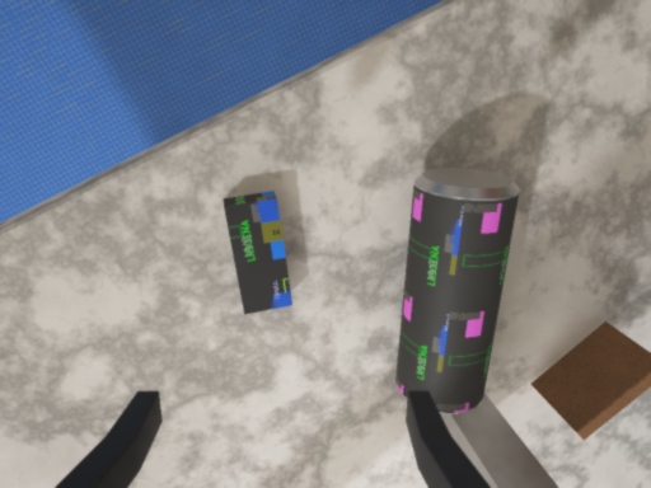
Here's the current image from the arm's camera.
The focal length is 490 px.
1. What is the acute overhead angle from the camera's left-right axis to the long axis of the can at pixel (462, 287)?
about 88°
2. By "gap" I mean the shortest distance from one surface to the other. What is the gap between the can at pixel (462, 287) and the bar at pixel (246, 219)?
about 2.5 in
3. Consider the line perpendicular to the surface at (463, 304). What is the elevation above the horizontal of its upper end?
about 76°
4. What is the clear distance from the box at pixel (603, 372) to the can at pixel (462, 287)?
about 2.6 in
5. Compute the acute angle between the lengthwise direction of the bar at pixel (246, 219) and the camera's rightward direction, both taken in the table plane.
about 84°
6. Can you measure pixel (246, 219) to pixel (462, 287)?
about 4.5 in
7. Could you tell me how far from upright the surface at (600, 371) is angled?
about 0°
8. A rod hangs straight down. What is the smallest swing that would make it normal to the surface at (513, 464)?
about 90°
